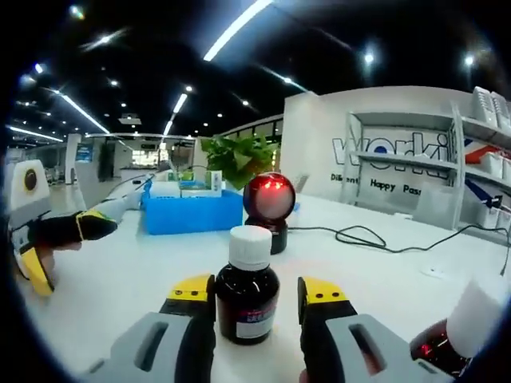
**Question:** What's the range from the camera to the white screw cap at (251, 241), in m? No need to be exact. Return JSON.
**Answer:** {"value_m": 0.10}

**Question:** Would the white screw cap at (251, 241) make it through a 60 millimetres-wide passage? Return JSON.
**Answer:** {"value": true}

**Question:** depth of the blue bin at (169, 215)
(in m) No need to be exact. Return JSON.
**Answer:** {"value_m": 0.30}

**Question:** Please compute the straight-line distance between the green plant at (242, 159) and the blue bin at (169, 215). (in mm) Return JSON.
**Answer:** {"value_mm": 363}

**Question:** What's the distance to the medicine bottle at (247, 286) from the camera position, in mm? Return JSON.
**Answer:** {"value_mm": 95}

